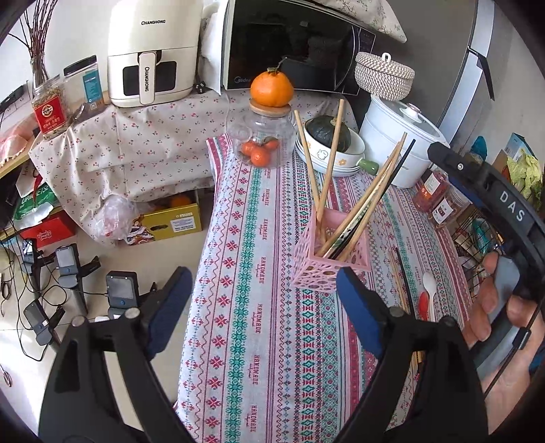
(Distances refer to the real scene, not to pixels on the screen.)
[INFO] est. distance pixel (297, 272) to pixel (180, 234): 49.1 centimeters
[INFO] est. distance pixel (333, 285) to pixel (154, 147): 48.5 centimeters
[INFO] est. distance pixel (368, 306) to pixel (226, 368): 21.0 centimeters
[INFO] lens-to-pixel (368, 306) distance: 7.6 centimeters
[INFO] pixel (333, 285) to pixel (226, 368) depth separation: 6.0 centimeters
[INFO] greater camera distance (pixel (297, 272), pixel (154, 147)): Pixel (154, 147)
